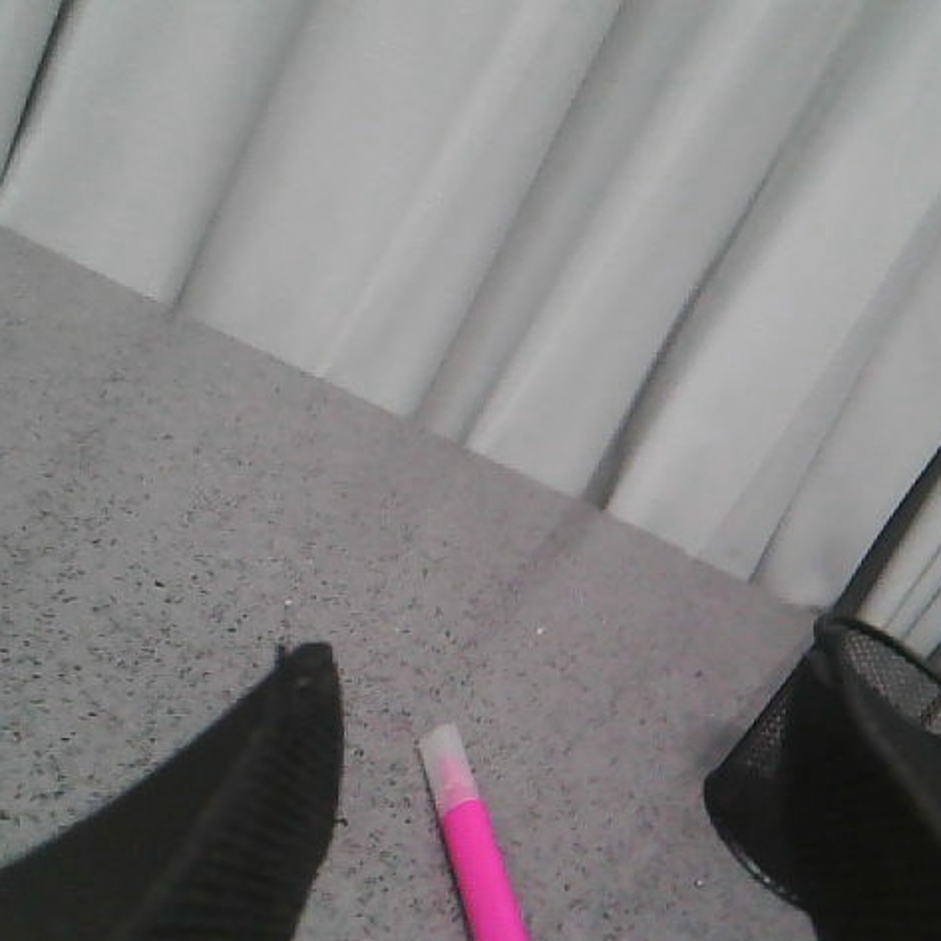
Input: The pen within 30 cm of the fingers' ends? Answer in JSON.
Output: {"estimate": true}
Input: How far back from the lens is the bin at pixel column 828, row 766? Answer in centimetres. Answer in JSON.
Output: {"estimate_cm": 11.0}
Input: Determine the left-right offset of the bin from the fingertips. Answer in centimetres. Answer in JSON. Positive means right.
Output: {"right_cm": 2.9}
